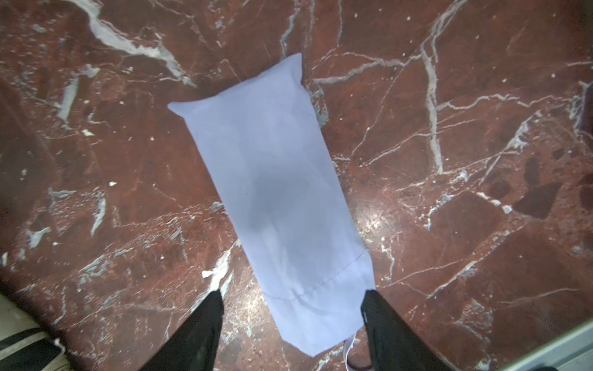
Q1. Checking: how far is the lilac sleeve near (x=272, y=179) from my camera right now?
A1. 0.125 m

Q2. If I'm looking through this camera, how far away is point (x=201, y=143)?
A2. 0.125 m

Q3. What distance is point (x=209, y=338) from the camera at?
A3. 0.081 m

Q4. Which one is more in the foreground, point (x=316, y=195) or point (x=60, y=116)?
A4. point (x=316, y=195)

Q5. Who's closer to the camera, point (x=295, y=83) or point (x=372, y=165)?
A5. point (x=295, y=83)

